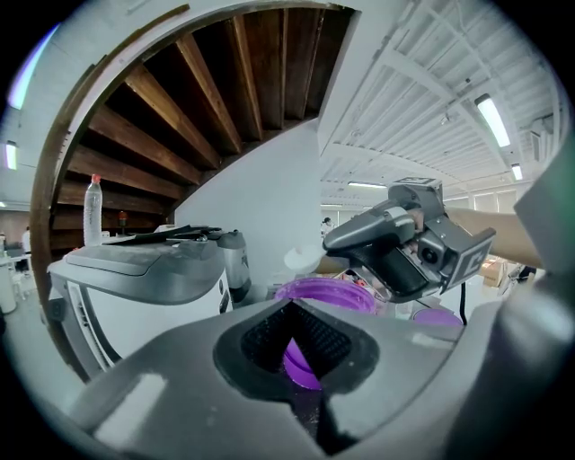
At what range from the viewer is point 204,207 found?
1293 millimetres

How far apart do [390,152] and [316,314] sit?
3065mm

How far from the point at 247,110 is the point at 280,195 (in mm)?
823

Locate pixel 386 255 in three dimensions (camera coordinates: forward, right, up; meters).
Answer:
(0.134, 0.112, -0.028)

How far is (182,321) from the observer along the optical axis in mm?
215

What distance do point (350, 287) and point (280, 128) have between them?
159.2 cm

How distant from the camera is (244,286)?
40.42 inches

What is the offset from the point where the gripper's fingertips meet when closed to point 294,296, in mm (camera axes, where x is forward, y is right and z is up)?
(156, 5, -81)

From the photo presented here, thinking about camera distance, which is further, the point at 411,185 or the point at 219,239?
the point at 219,239

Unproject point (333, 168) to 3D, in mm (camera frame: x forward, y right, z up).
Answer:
(2796, 1023, 1405)

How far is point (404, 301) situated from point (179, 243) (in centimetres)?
50.5

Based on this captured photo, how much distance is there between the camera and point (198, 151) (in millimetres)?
878

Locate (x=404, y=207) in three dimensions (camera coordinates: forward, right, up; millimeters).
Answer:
(136, 144, 29)

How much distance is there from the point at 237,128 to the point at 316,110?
939 mm

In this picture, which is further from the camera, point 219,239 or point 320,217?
point 320,217

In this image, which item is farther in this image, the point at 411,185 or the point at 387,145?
the point at 387,145

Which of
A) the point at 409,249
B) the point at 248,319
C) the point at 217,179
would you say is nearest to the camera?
the point at 248,319

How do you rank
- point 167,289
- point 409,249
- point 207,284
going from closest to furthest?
point 409,249 < point 167,289 < point 207,284

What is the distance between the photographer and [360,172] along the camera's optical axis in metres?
2.868

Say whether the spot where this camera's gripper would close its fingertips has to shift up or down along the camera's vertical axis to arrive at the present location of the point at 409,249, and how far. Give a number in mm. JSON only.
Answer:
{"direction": "up", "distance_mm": 33}

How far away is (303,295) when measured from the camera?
278mm

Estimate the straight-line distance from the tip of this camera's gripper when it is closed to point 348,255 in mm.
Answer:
82

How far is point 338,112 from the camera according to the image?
109.4 centimetres

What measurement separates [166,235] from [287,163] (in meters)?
1.303

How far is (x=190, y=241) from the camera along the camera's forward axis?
0.364 meters

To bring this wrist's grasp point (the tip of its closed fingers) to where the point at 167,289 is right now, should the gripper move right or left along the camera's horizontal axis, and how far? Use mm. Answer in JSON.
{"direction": "left", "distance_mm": 251}

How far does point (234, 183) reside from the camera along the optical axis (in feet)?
4.273
